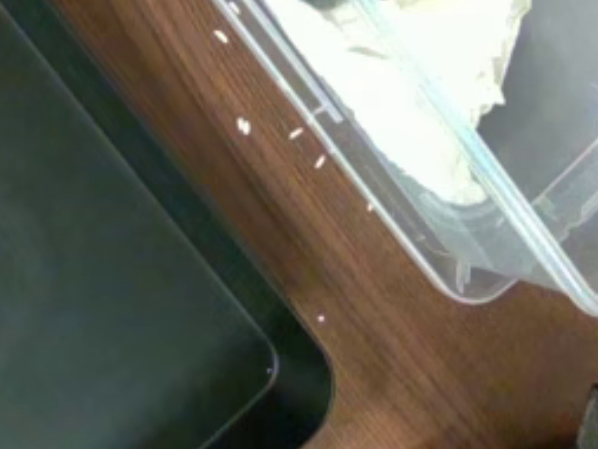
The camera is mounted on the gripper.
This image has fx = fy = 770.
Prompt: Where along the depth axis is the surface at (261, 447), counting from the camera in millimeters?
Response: 325 millimetres.

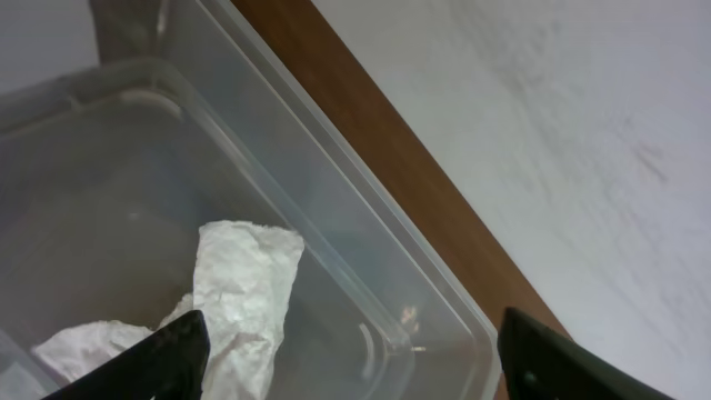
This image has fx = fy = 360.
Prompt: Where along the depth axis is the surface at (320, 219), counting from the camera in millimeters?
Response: 284 millimetres.

